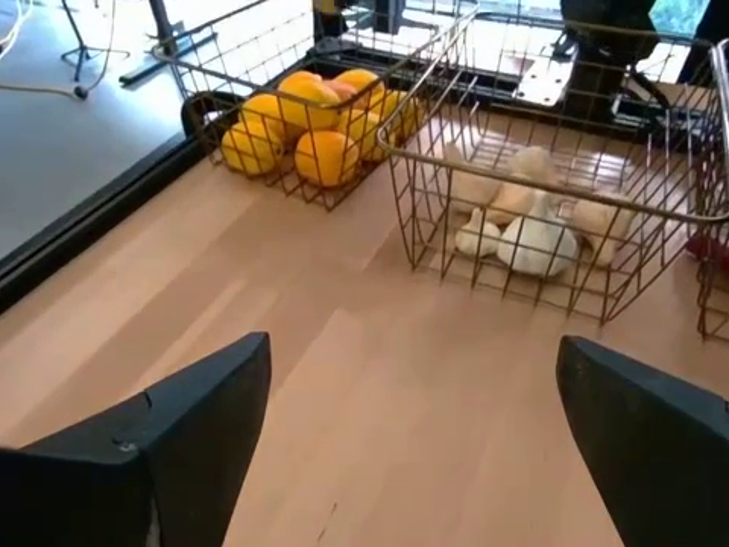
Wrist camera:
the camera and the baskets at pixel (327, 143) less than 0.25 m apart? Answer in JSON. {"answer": false}
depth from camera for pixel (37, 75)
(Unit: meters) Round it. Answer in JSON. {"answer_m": 2.82}
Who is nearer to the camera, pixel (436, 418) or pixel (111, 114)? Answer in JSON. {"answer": "pixel (436, 418)"}
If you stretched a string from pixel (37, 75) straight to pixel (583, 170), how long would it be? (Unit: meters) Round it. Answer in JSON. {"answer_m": 3.31}
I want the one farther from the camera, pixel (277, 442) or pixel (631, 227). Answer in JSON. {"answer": "pixel (631, 227)"}
